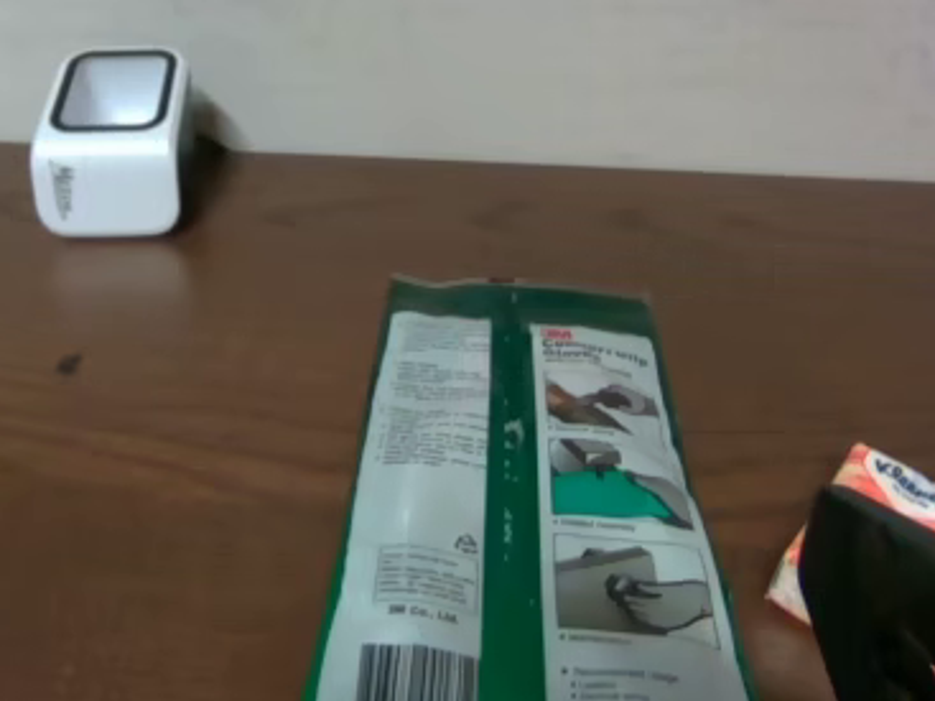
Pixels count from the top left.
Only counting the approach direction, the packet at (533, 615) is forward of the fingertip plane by 12.5 cm.
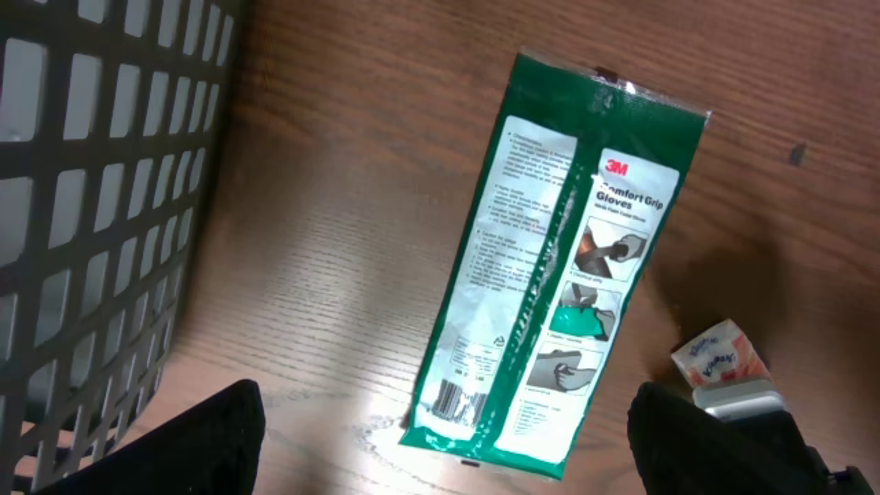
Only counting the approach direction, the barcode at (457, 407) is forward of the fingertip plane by 18.2 cm.
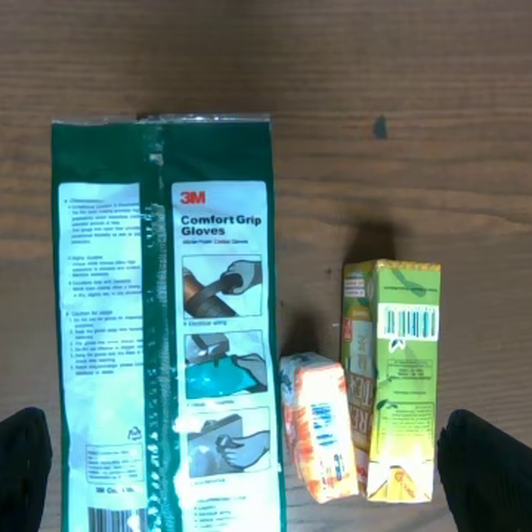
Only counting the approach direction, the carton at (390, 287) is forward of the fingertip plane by 16.2 cm.
